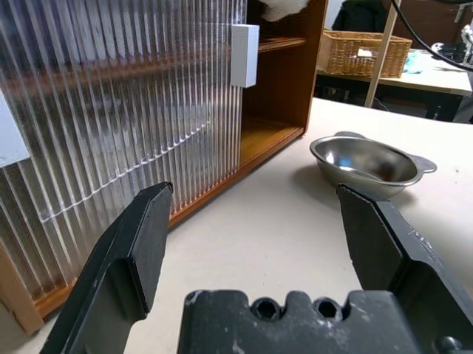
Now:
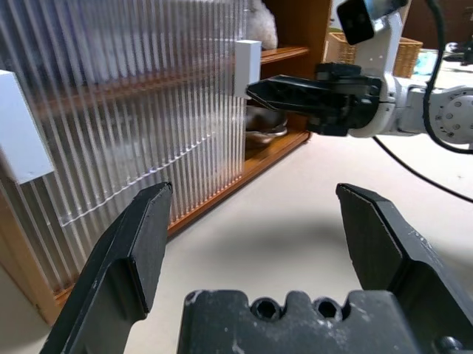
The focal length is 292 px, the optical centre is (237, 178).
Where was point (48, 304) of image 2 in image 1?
[26, 311]
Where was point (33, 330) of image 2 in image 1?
[10, 339]
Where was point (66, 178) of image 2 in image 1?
[46, 167]
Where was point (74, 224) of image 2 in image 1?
[55, 220]
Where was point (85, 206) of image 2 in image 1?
[68, 199]
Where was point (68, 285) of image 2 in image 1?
[49, 288]
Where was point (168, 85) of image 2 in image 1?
[160, 69]
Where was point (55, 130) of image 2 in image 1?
[33, 113]
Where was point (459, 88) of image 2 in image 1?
moved
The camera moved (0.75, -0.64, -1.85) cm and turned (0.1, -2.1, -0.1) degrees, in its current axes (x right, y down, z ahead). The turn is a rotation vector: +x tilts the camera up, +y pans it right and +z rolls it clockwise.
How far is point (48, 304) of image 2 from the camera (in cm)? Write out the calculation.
Same point in image 1: (26, 311)
Lens distortion: too large to triangulate
Estimated depth ≈ 21.6 cm
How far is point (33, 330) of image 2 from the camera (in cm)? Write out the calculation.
Same point in image 1: (10, 339)
Lens distortion: small
Without the rotation = (10, 339) rotated by (-0.1, 2.1, 0.1) degrees = (26, 335)
Parallax in x = 26 - 33 = -7 px, too small to triangulate
Estimated depth ≈ 21.7 cm
